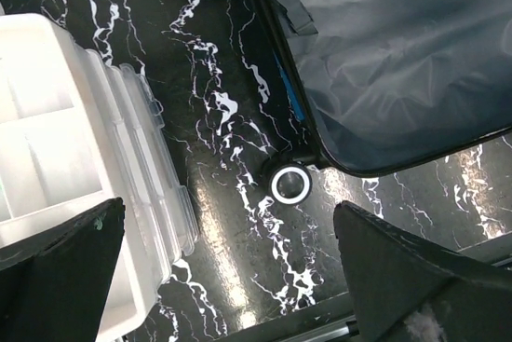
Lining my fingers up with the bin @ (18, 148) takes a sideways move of 0.159 meters to the left.
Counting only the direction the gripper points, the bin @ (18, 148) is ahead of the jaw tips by 0.098 meters.
